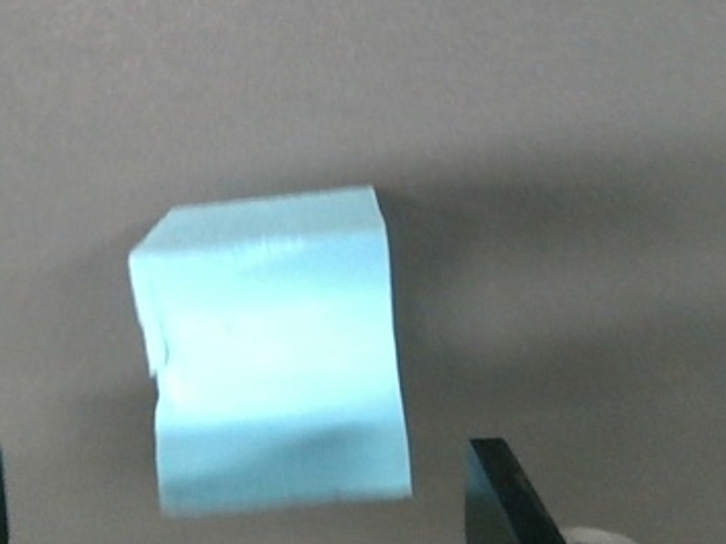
(1) Given pixel (178, 528) and pixel (39, 21), return the one farther from the camera.
Solution: Pixel (178, 528).
(2) How far is pixel (231, 37) away from pixel (178, 528)? (Unit: cm) Roughly is fine.
Solution: 14 centimetres.
(3) What's the range from the camera to pixel (54, 382)? (Unit: cm) Roughly is fine.
Solution: 22 centimetres.
(4) Estimate how far from the lens pixel (231, 37) is. (Unit: cm) Roughly is fine.
Solution: 20 centimetres.
